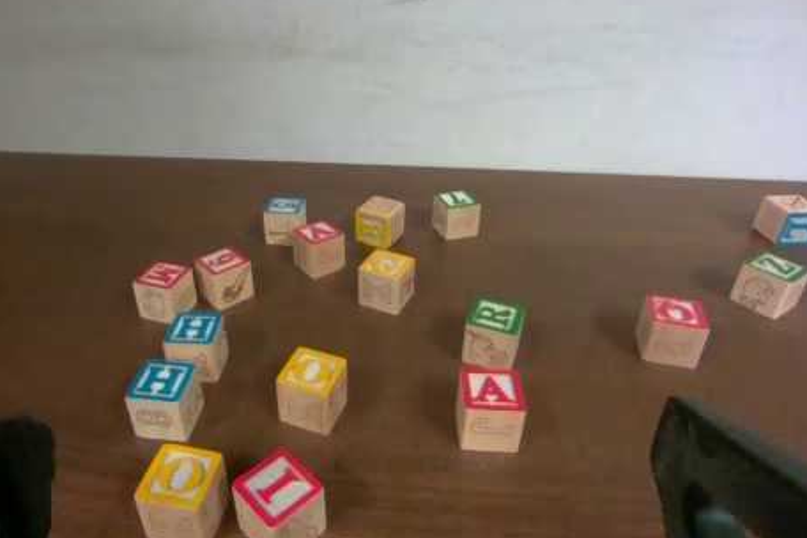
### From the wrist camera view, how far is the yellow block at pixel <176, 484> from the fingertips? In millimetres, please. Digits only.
185

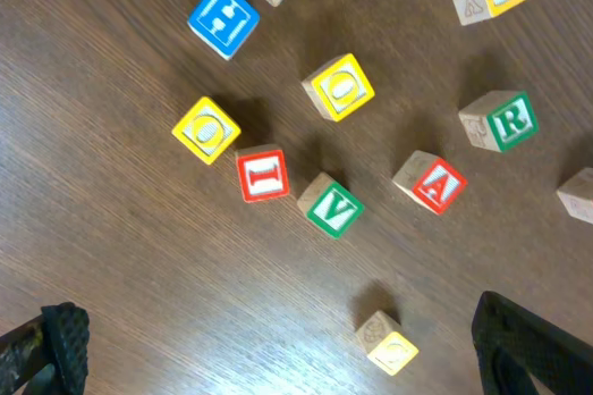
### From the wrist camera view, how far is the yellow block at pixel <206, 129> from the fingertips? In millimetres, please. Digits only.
150

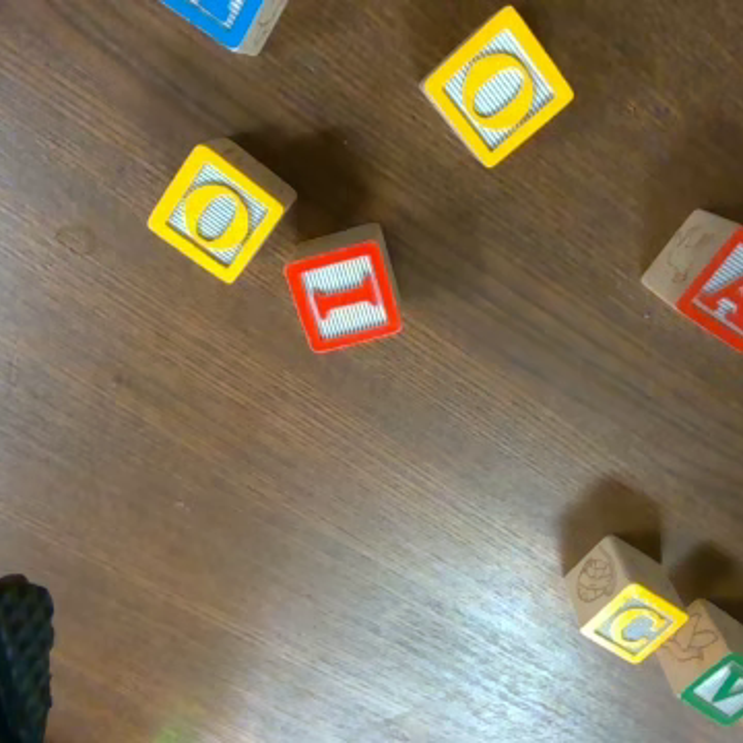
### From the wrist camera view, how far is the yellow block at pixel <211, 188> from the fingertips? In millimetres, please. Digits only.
138

